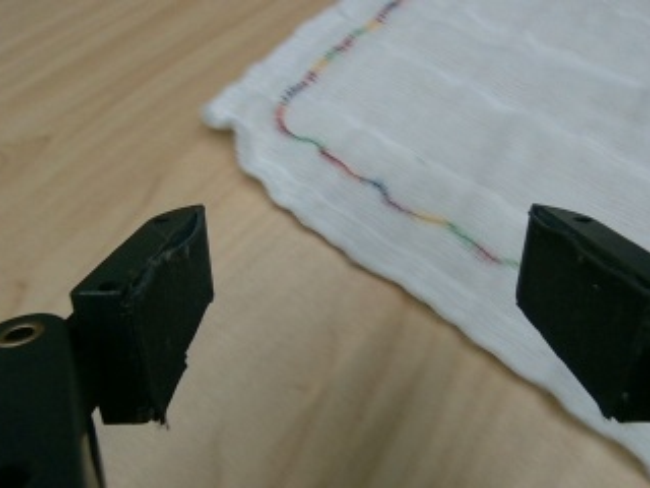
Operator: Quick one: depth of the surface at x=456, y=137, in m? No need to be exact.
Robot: 0.19
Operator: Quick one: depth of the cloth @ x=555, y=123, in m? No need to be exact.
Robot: 0.19
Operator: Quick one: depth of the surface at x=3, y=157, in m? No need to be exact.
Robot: 0.20
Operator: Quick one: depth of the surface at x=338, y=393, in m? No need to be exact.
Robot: 0.14
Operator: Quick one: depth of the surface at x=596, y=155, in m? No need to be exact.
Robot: 0.18
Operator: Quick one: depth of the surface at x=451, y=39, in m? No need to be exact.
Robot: 0.23
